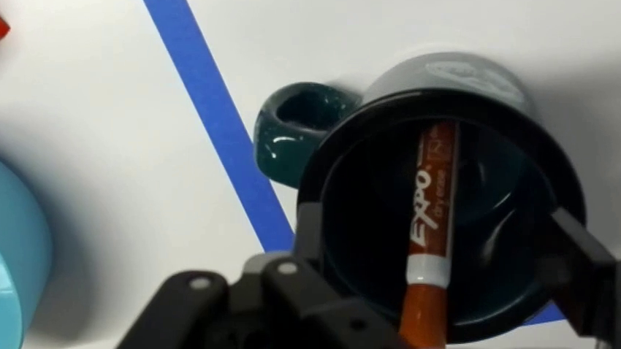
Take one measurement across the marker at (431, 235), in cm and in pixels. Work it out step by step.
Physical size: about 1.7 cm
Opposite edges: (409, 234), (452, 237)
Size in pixels = sqrt((452 - 409)^2 + (237 - 234)^2) = 43 px
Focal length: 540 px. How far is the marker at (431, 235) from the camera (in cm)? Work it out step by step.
Distance from the camera = focal length * physical size / size in pixels = 540 * 1.7 / 43 = 21.3 cm
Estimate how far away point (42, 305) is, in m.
0.395
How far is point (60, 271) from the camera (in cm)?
37.6
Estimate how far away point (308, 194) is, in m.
0.199
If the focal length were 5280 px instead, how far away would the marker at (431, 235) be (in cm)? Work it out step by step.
Distance from the camera = focal length * physical size / size in pixels = 5280 * 1.7 / 43 = 208.7 cm
